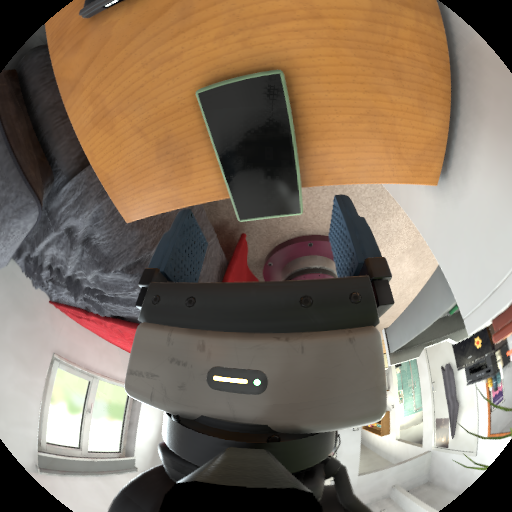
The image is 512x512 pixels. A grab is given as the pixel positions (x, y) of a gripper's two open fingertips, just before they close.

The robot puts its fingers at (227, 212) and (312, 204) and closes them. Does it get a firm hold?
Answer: No

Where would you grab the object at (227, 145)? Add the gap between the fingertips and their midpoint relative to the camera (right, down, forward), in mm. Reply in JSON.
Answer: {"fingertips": [[209, 163], [308, 146]], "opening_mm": 90, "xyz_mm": [1, -90, 148]}

